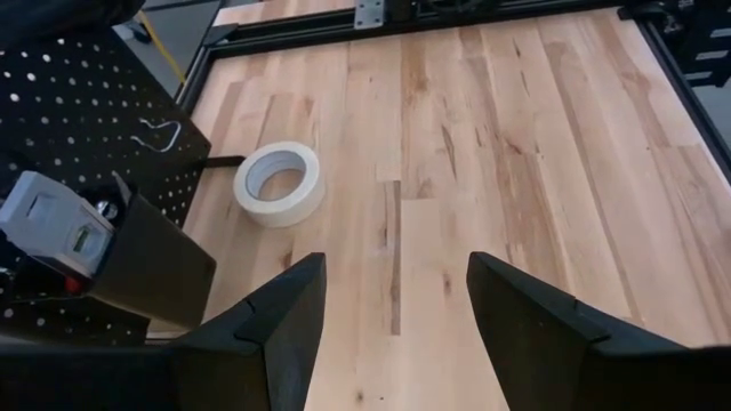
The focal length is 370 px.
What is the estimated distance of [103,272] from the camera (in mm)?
257

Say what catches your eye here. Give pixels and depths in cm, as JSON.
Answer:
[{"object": "white tape roll", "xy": [278, 183], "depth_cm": 51.5}, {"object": "black box-shaped bin", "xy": [154, 268], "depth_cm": 30.8}]

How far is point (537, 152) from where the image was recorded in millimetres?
470

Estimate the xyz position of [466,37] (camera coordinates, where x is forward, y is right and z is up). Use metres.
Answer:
(0.617, 0.164, 0.289)

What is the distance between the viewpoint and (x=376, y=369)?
36.4cm

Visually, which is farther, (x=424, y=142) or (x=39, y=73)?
(x=424, y=142)

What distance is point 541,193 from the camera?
436 millimetres

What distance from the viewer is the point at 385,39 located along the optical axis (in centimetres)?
65.1

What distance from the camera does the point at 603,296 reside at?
364mm

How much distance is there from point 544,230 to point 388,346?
0.214 metres

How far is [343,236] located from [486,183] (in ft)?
0.617

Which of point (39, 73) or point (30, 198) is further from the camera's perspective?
point (39, 73)

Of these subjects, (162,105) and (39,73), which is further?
(162,105)

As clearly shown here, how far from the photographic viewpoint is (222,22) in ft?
2.522

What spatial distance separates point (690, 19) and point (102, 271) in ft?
2.860

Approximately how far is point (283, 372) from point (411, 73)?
22.98 inches

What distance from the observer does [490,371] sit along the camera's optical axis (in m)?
0.346

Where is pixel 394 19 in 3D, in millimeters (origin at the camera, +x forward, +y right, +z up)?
(641, 46, 330)
